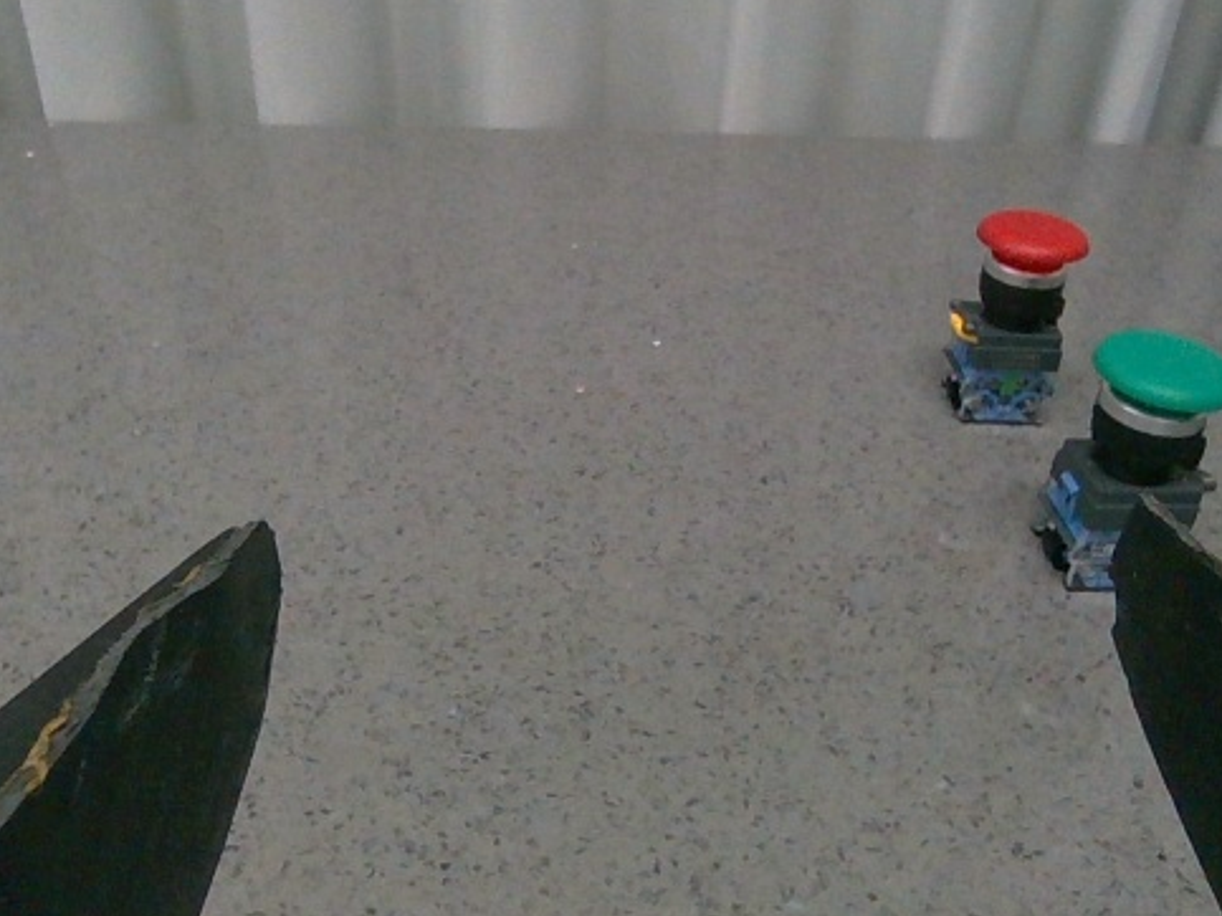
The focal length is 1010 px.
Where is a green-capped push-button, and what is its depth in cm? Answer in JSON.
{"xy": [1175, 375], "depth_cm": 27.9}
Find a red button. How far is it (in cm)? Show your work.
Position in the image: (1033, 241)
Edges: (985, 242), (1089, 242)
Size in the image = 1089 - 985 = 104 px
True size ~ 3.5 cm
Depth = focal length * true size / size in the image = 1010 * 3.5 / 104 = 34.0 cm
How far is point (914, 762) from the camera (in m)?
0.256
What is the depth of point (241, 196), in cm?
58.4
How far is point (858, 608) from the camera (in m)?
0.302
